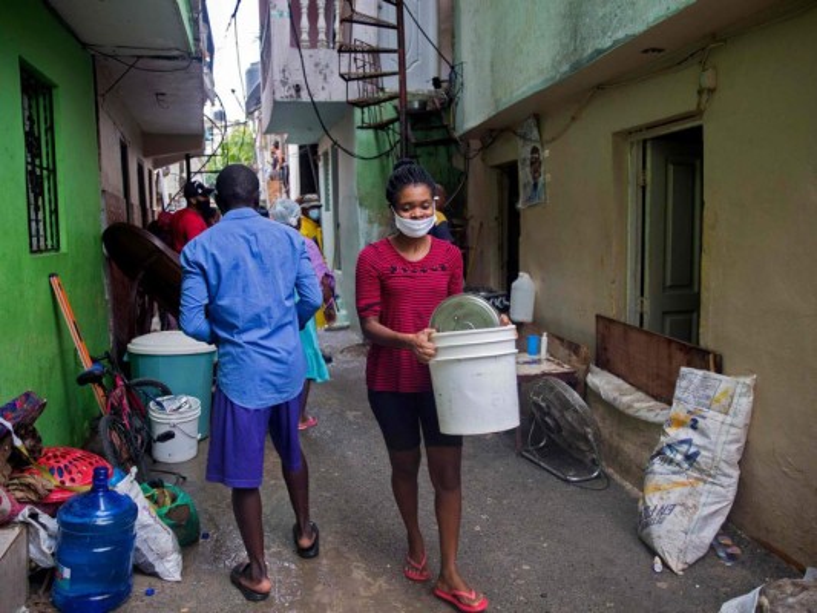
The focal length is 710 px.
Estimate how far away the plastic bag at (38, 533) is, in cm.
295.1
